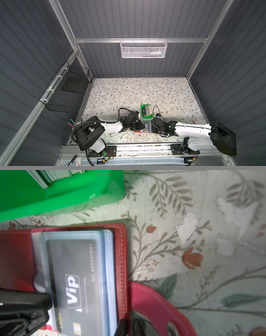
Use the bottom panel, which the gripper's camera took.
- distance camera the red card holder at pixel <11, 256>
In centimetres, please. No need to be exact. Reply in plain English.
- The depth of the red card holder at pixel <11, 256> is 13 cm.
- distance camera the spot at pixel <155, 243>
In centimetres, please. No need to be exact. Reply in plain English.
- The depth of the spot at pixel <155, 243> is 8 cm.
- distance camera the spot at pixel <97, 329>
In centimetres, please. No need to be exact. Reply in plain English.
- The depth of the spot at pixel <97, 329> is 10 cm.
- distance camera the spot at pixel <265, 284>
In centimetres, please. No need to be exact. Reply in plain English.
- The depth of the spot at pixel <265, 284> is 7 cm.
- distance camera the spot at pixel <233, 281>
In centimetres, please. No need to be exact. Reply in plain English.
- The depth of the spot at pixel <233, 281> is 7 cm.
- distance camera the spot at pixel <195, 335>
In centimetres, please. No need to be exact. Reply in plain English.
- The depth of the spot at pixel <195, 335> is 8 cm.
